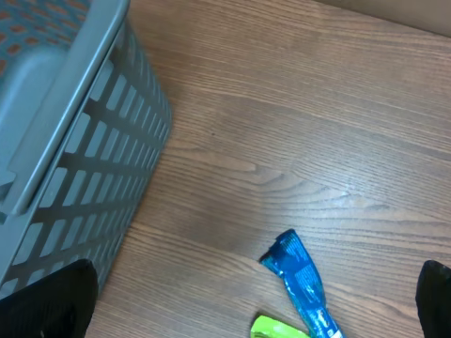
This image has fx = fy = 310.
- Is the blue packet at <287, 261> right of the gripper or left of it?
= right
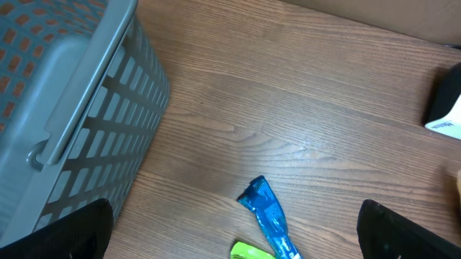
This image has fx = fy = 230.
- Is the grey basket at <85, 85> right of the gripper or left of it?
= left
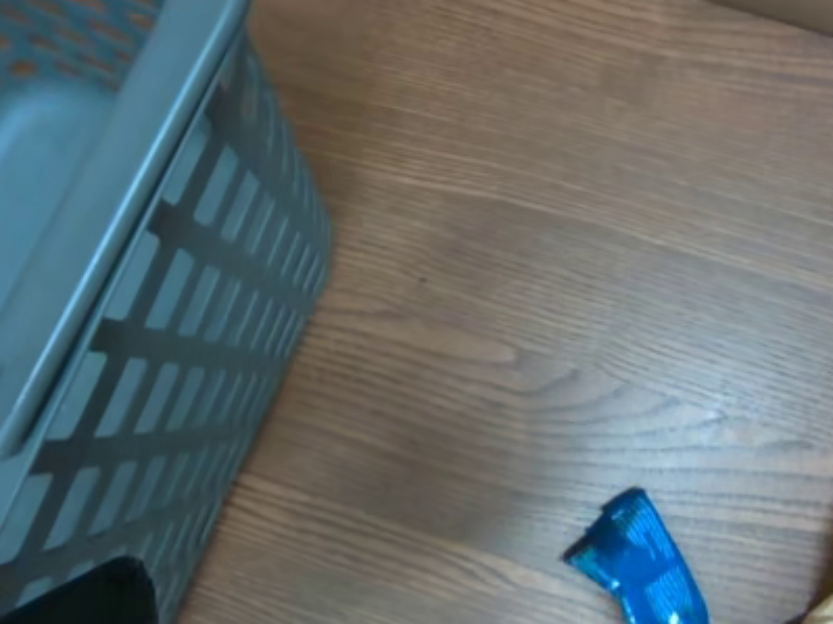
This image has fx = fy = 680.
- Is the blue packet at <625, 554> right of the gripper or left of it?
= right
